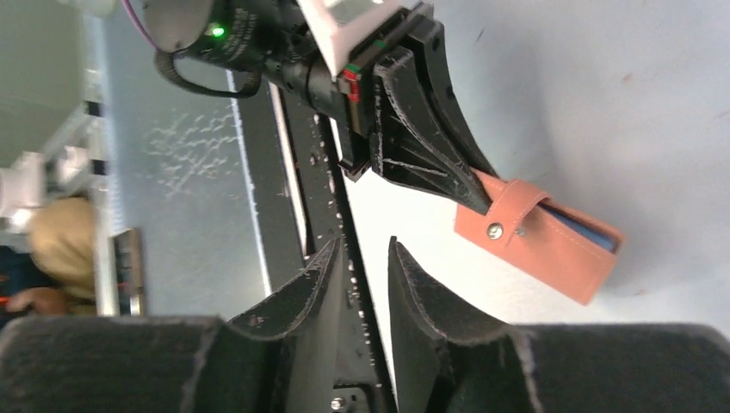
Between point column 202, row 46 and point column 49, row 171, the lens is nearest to point column 202, row 46.
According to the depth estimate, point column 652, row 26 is 24.5 centimeters from the camera.
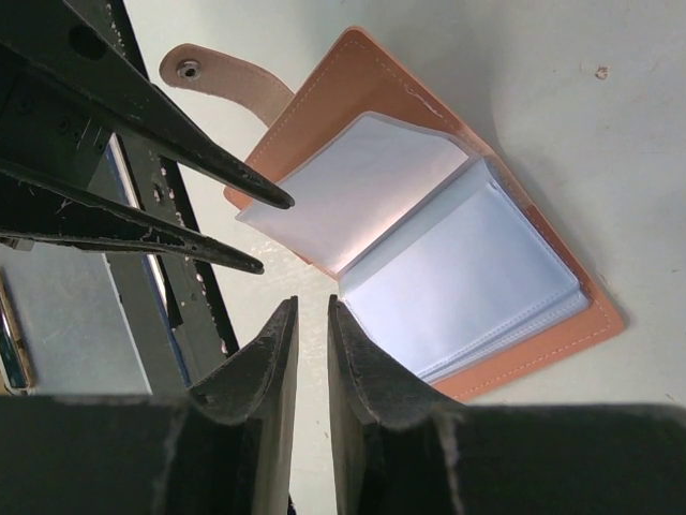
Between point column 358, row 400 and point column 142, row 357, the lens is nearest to point column 358, row 400.
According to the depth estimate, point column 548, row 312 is 18.5 centimeters from the camera.
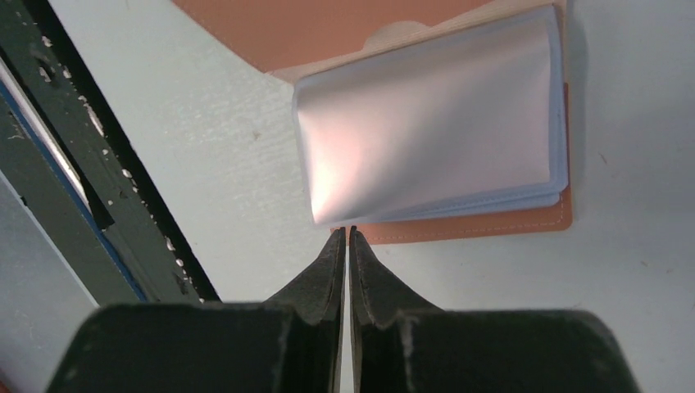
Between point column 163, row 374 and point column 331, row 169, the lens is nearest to point column 163, row 374.
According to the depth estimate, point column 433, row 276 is 17.7 centimeters from the camera.
